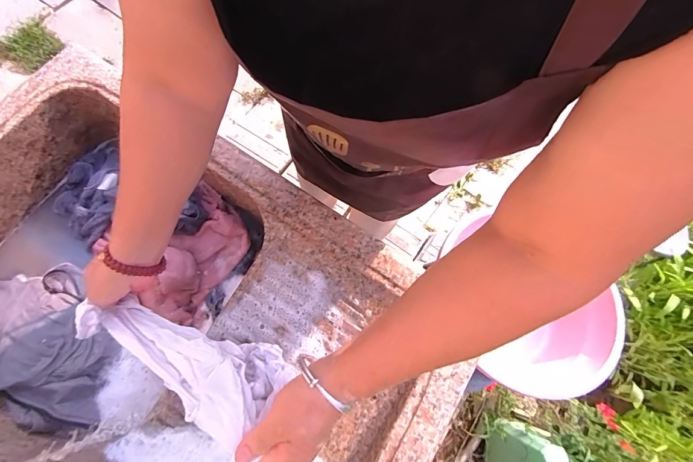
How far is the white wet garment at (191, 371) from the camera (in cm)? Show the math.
Edge pixels: (81, 303), (249, 431)
Actual size ≈ 24.5 cm
Apparent size = sqrt((249 - 81)^2 + (431 - 303)^2) = 211 px
Focal length ≈ 340 px
Distance from the camera = focal length * actual size / apparent size = 340 * 24.5 / 211 = 39.5 cm
